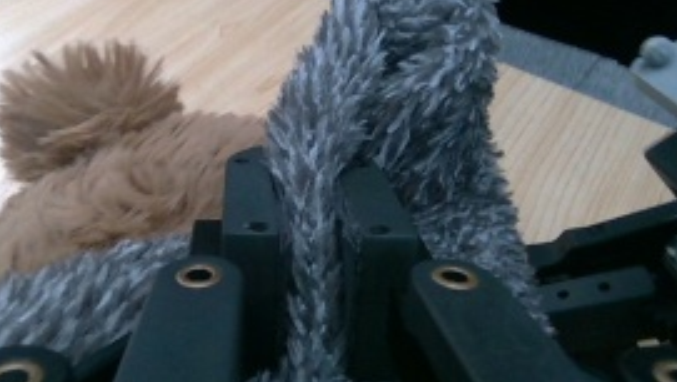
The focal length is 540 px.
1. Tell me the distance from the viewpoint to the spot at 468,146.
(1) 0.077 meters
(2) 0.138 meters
(2) 0.138 meters
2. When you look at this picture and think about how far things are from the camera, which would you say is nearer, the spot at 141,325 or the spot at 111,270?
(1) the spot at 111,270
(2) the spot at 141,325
(2) the spot at 141,325
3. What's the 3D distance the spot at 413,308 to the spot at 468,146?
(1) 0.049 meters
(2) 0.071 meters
(2) 0.071 meters
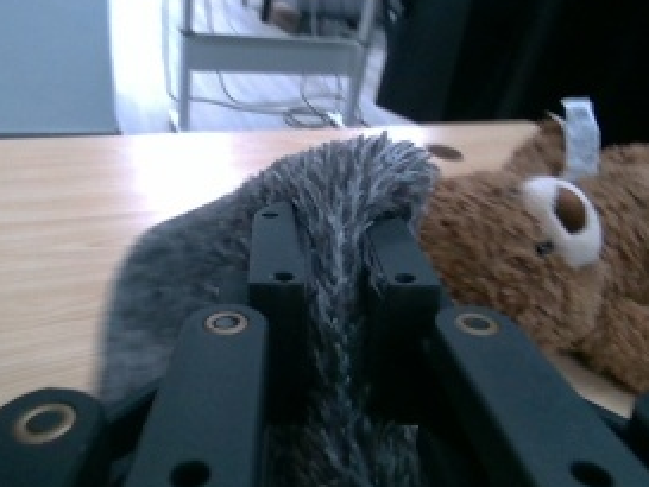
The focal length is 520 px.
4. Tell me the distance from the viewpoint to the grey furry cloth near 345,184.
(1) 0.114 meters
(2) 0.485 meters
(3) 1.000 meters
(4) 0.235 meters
(1) 0.114 meters
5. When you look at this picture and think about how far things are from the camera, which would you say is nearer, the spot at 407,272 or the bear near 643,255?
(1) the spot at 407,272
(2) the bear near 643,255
(1) the spot at 407,272
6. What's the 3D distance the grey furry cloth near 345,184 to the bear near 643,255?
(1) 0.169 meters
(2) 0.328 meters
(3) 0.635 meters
(2) 0.328 meters
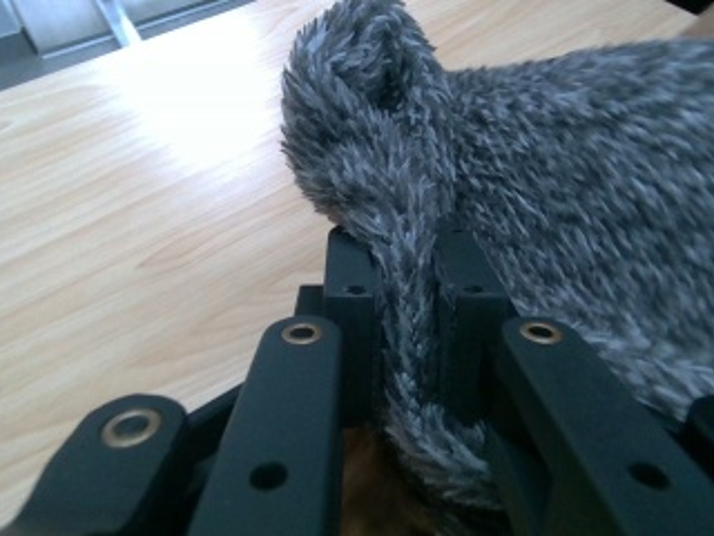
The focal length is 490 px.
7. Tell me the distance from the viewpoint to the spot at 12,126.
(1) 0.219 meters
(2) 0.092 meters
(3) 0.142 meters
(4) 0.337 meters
(4) 0.337 meters
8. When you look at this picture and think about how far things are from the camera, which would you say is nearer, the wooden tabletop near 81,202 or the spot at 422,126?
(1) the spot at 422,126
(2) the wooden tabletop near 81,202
(1) the spot at 422,126
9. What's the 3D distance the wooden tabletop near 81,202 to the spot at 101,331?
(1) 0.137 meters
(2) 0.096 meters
(2) 0.096 meters
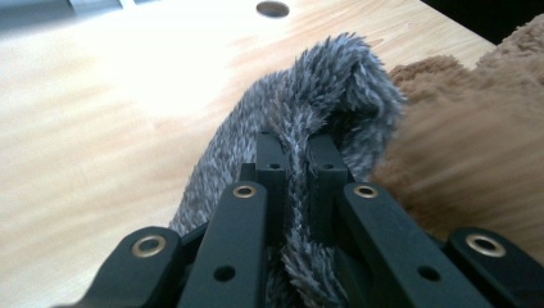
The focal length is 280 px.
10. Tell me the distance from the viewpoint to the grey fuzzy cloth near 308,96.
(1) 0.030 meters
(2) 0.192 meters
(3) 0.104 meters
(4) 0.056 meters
(3) 0.104 meters
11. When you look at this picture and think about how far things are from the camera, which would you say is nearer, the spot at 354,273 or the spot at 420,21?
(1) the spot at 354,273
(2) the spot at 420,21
(1) the spot at 354,273
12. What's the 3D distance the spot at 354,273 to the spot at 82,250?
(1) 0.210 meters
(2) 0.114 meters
(1) 0.210 meters
